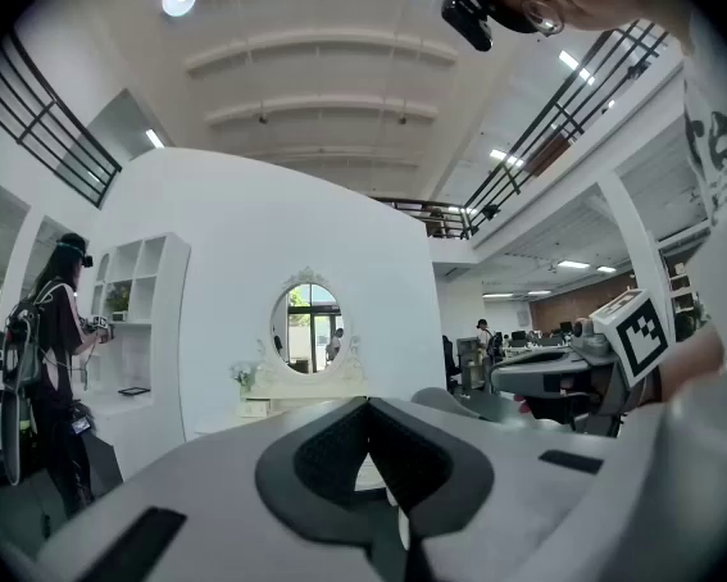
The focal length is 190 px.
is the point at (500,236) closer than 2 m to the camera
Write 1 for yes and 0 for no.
0
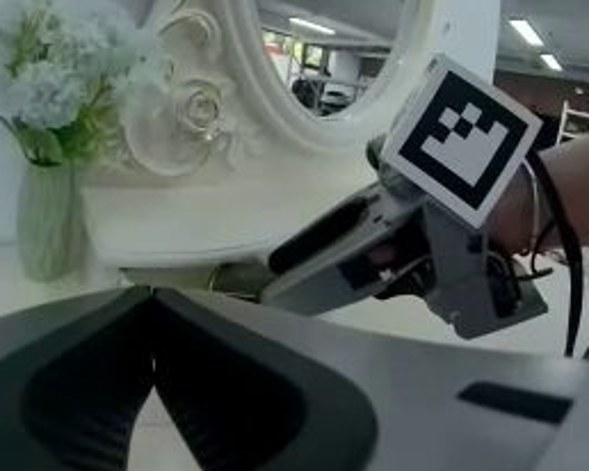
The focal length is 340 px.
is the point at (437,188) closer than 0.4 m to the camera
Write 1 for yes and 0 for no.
1
